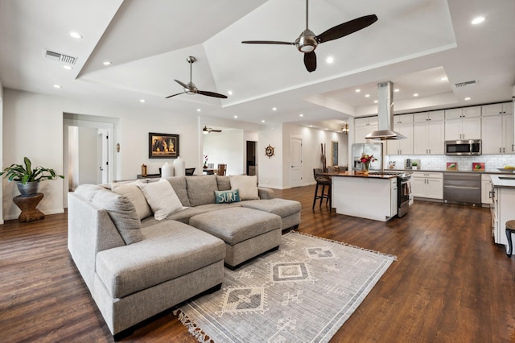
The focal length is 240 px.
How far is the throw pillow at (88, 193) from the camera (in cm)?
270.4
